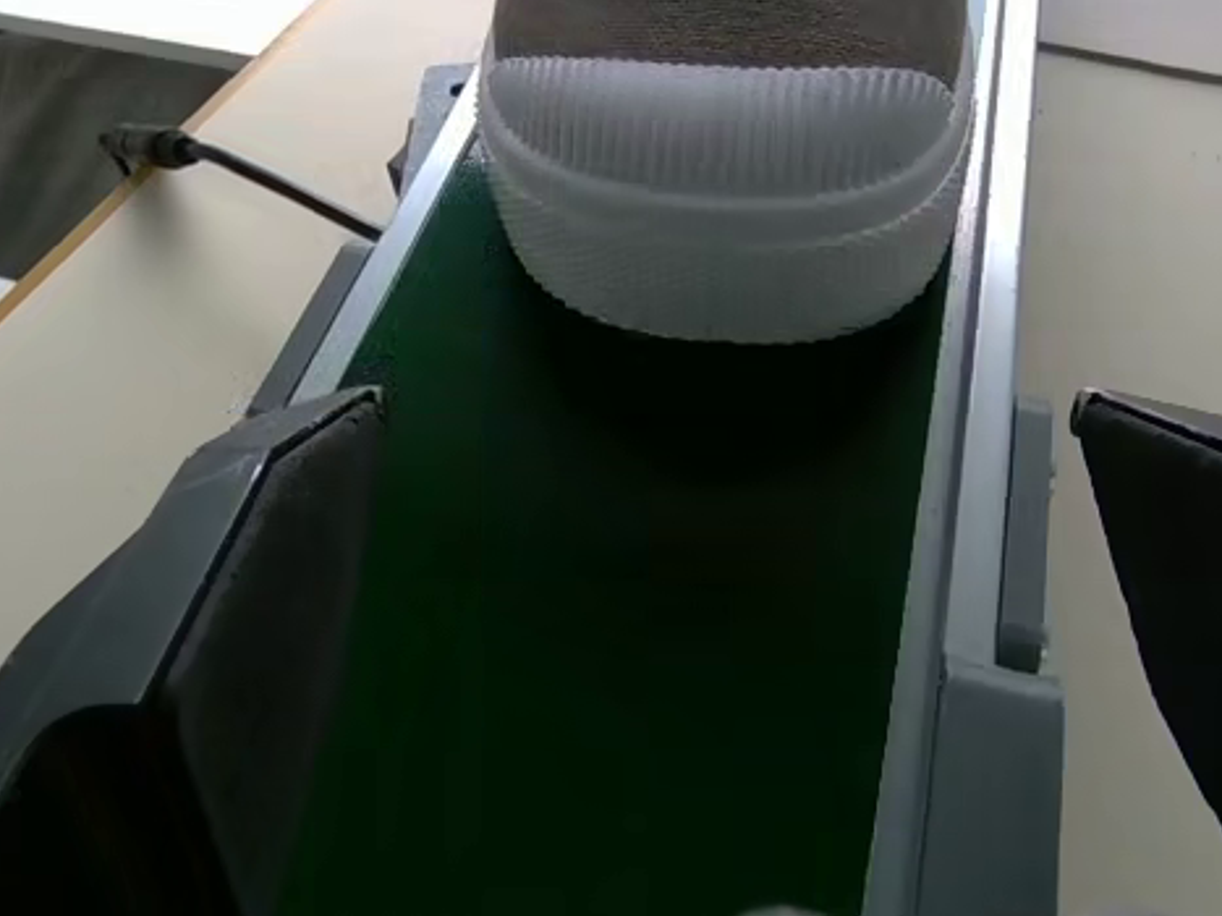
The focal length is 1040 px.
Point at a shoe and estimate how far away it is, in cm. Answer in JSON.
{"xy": [728, 64], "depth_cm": 11.7}
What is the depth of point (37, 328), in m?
0.236
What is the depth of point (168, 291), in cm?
23.8
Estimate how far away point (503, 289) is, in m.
0.149
